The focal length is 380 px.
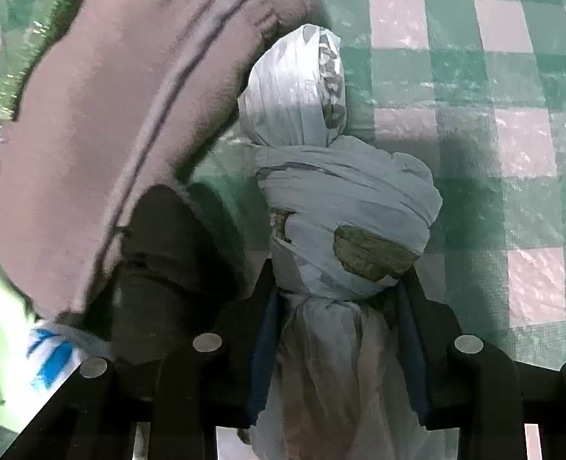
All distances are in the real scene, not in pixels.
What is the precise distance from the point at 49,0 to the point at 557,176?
0.33 meters

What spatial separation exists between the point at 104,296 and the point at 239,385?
0.387ft

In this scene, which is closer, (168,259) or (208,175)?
(168,259)

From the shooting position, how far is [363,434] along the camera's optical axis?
3.66 inches

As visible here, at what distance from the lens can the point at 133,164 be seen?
0.15 m

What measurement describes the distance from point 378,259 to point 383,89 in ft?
0.33

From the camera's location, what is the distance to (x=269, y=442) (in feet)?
0.33

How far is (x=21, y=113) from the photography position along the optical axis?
5.61 inches

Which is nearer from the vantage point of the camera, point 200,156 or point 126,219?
point 126,219

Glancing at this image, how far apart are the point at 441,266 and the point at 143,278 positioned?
0.402 feet

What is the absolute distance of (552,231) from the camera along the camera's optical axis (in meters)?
0.14

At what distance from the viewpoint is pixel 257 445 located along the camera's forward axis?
103 mm

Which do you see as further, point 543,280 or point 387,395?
point 543,280

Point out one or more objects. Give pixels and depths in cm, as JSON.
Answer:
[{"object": "round table", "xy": [540, 85], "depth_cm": 15.1}]

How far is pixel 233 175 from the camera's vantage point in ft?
0.57

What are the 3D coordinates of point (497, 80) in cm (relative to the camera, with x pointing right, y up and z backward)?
(10.5, 7.2, -15.7)

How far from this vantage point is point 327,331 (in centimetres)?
10.2

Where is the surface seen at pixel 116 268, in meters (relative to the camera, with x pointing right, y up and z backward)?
(-0.075, -0.019, -0.160)
